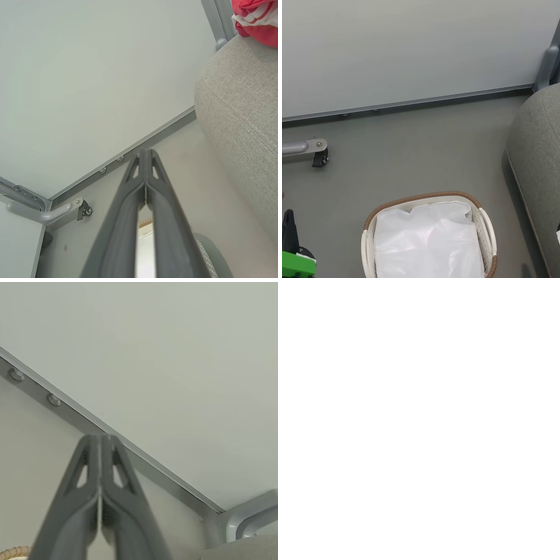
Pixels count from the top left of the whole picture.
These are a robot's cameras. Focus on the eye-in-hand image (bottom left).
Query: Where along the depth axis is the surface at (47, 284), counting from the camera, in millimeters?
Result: Its depth is about 601mm.
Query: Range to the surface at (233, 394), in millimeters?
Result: Approximately 729mm.
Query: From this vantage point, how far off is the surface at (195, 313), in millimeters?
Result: 629mm or so.
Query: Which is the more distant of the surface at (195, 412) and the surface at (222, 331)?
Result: The surface at (195, 412) is more distant.
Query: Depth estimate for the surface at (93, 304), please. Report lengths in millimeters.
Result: About 622mm from the camera.
